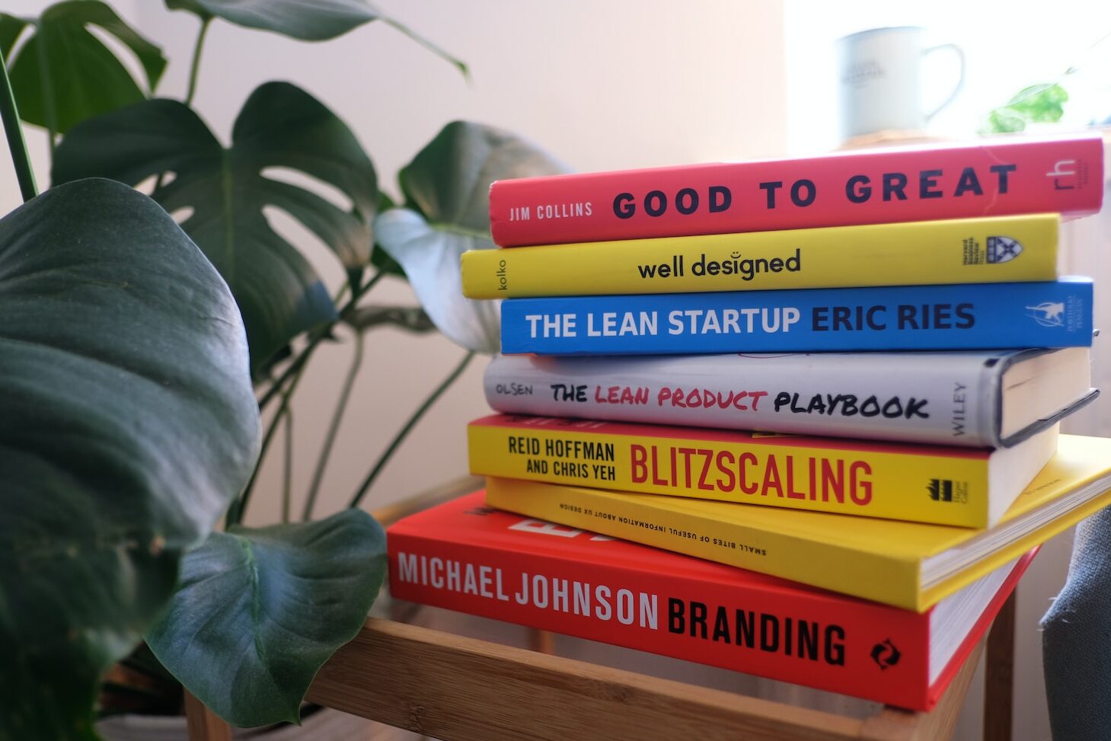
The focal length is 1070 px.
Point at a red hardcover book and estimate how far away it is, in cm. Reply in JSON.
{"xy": [685, 603], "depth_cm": 41.4}
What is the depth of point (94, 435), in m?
0.286
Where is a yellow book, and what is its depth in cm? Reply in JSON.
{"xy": [778, 258], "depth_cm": 42.3}
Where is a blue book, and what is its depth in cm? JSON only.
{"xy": [803, 317], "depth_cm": 42.5}
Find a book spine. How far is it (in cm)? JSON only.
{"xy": [801, 195], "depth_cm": 42.2}
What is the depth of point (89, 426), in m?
0.287
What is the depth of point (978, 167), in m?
0.396
